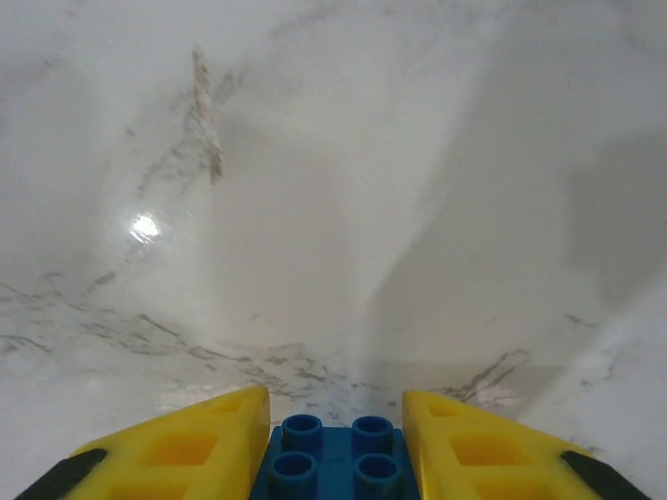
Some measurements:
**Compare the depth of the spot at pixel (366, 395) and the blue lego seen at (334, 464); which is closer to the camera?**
The blue lego seen at (334, 464)

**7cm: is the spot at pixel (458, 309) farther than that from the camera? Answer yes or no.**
Yes

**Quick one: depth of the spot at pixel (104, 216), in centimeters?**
~11.2cm

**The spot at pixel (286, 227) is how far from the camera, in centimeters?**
~10.8cm

